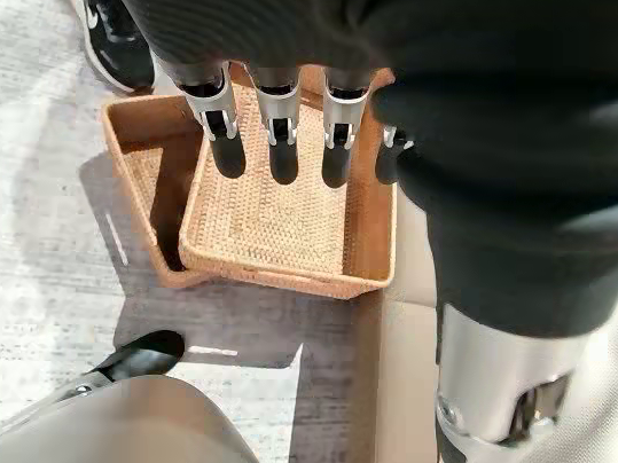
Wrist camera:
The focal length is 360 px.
Q1. Which one is farther, camera-wise: the spot at pixel x=408, y=453 or the spot at pixel x=412, y=274?
A1. The spot at pixel x=412, y=274

Q2. Is the gap between the camera and the spot at pixel x=75, y=311 smaller than 0.4 m? (yes/no)
A2. No

Q3. Estimate depth: the spot at pixel x=343, y=128.
A3. About 0.159 m

Q4. How far from the camera would you say the spot at pixel x=524, y=319 is?
A4. About 0.070 m

